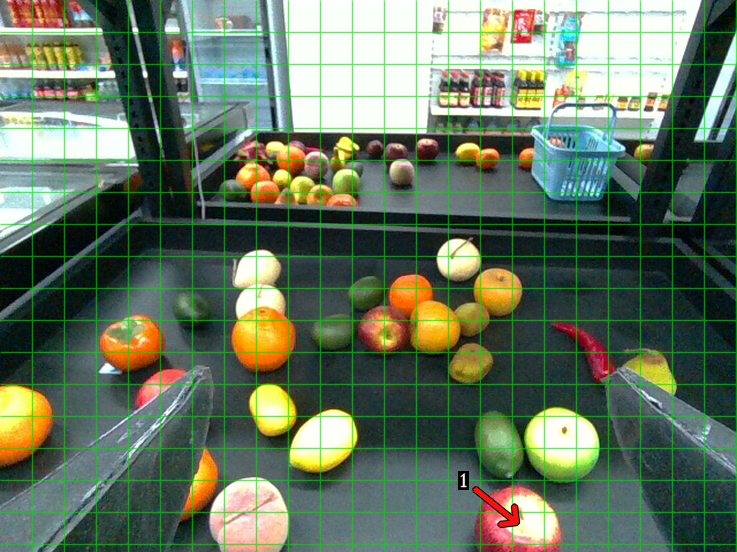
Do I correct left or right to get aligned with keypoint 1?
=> right
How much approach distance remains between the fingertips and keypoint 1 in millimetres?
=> 195 mm
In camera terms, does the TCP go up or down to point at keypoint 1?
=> down
